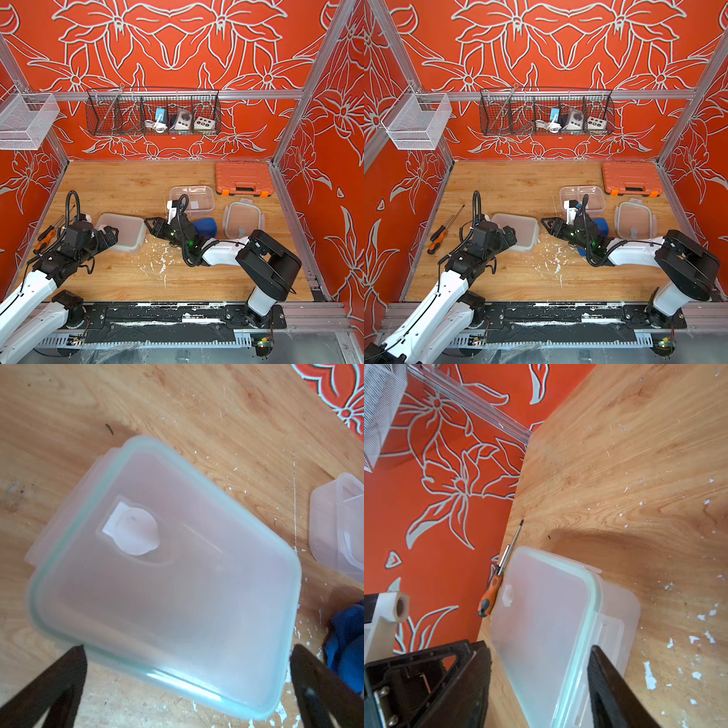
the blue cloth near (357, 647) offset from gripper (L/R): 0.233 m to the right
